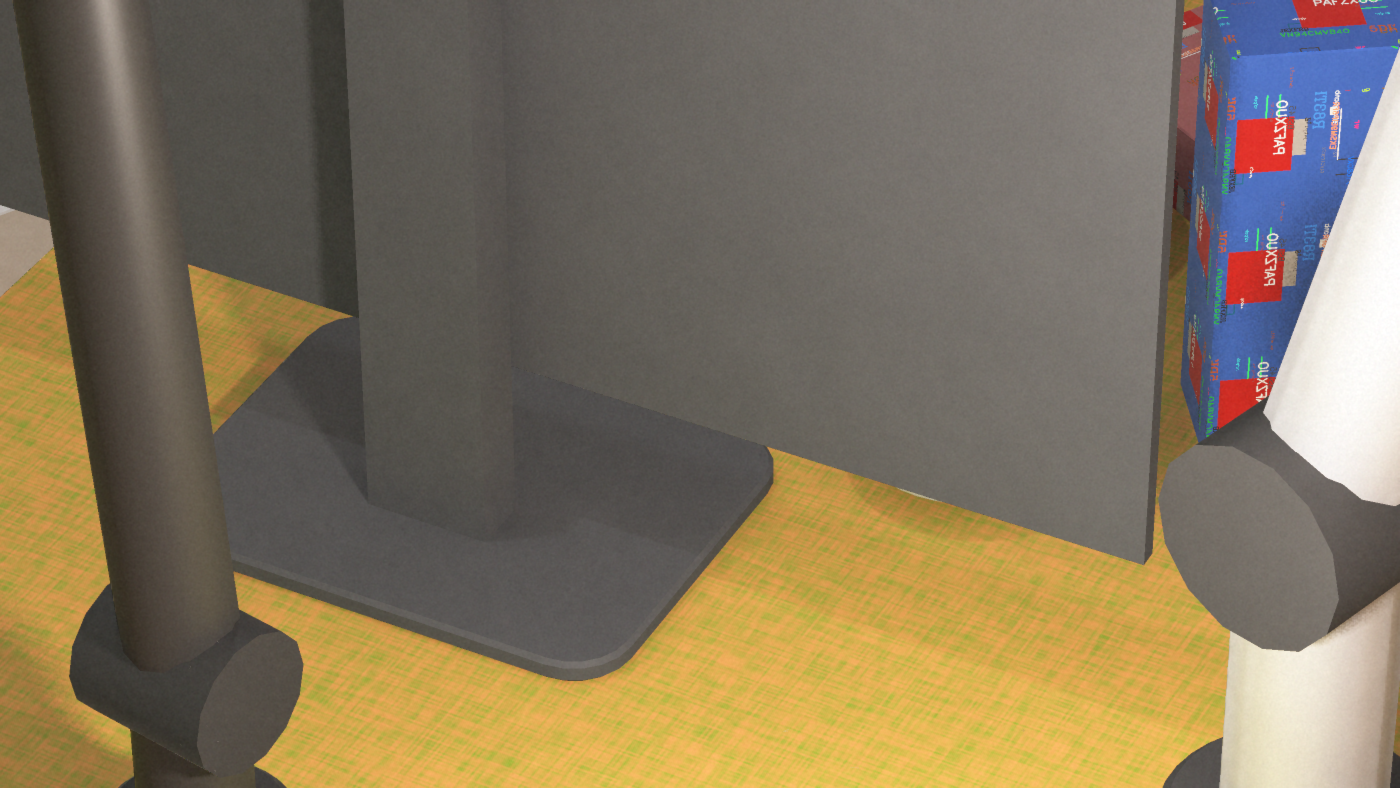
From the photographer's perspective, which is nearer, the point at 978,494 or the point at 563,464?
the point at 978,494

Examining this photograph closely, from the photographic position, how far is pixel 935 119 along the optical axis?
2081 mm

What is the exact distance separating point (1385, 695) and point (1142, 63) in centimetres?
24.8

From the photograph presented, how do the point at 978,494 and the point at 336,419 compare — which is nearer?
the point at 978,494

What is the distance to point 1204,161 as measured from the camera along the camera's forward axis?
7.503 ft

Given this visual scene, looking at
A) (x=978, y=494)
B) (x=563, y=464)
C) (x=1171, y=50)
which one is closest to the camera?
(x=1171, y=50)

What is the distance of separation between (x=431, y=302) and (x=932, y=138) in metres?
0.241

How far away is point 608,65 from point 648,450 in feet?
0.782

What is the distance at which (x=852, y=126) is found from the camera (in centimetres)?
210.2

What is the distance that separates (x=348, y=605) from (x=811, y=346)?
0.228 m

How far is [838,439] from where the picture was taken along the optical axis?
2.194 m

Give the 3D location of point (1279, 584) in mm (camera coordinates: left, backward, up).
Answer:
(-205, -1989, -67)

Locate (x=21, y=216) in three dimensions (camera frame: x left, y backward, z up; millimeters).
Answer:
(373, -3095, 98)

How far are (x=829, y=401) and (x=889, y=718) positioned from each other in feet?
0.423

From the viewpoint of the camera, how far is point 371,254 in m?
2.221

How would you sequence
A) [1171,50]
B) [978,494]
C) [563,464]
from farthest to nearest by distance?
1. [563,464]
2. [978,494]
3. [1171,50]

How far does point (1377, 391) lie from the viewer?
193.4 cm

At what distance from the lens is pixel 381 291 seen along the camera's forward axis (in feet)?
7.316

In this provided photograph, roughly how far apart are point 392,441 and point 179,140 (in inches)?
5.88

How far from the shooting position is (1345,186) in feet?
7.408

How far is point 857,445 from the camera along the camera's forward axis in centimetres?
219.1

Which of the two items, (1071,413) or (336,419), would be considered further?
(336,419)

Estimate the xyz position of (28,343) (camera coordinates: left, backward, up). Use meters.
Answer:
(0.287, -2.407, 0.022)
